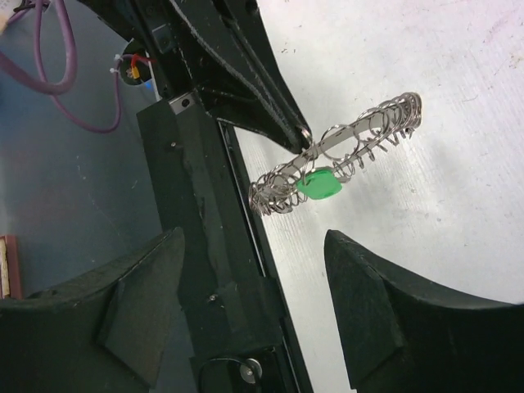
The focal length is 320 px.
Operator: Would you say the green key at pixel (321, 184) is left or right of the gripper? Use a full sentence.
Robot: Relative to the gripper, the green key at pixel (321, 184) is on the right.
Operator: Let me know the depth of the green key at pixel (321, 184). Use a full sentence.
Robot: From the viewpoint of this photo, the green key at pixel (321, 184) is 18.0 centimeters away.
